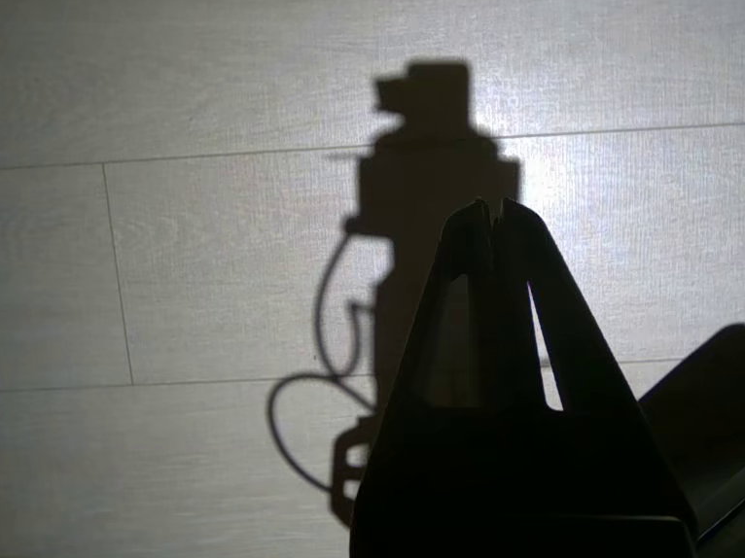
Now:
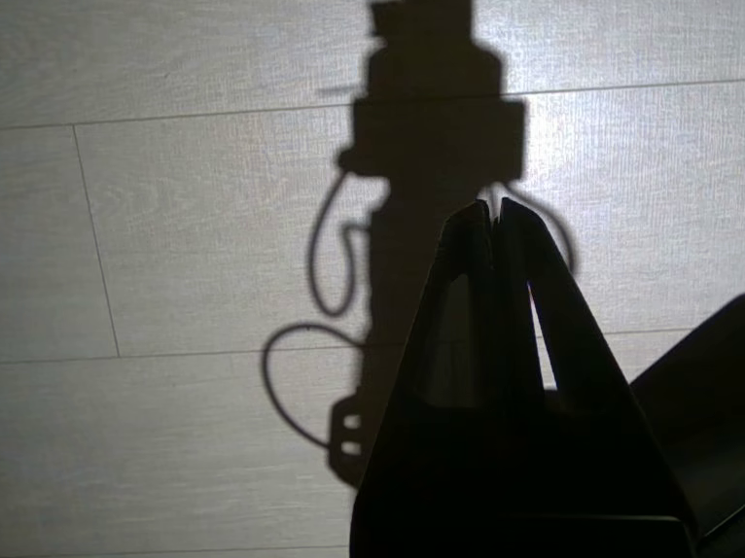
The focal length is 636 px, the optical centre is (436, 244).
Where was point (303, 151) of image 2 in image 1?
[315, 188]
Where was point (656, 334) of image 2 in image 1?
[647, 364]
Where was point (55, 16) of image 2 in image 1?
[93, 65]
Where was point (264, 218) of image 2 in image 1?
[276, 250]
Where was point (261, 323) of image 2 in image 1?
[270, 352]
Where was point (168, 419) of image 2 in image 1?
[177, 447]
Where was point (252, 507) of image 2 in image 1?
[255, 538]
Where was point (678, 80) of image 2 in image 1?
[660, 125]
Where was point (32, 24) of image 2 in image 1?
[72, 73]
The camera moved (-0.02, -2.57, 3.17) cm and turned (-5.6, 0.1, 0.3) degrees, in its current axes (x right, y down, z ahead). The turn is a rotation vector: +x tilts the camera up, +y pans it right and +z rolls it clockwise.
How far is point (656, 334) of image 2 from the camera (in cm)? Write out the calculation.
In image 1: (647, 364)
Lens distortion: small
Corrected for the turn = (647, 364) rotated by (5.6, -0.1, -0.3) degrees = (643, 299)
Parallax in y = 299 - 334 = -35 px
Pixels from centre = 299 - 244 = 55 px
Depth = (focal length · move down - pixels from centre · move ahead) / parallax = (636 · (-2.57) - 55 · 3.17) / (-35) = (-1634.52 - 174.35) / (-35) = -1808.87 / (-35) = 51.7 cm
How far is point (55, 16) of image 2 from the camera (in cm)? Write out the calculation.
In image 1: (93, 65)
Lens distortion: small
Corrected for the turn = (93, 65) rotated by (5.6, -0.1, -0.3) degrees = (79, -3)
Parallax in x = 79 - 55 = 24 px
Pixels from centre = 79 - 436 = -357 px
Depth = (focal length · move right - pixels from centre · move ahead) / parallax = (636 · (-0.02) - (-357) · 3.17) / 24 = (-12.72 - (-1131.69)) / 24 = 1118.97 / 24 = 46.6 cm
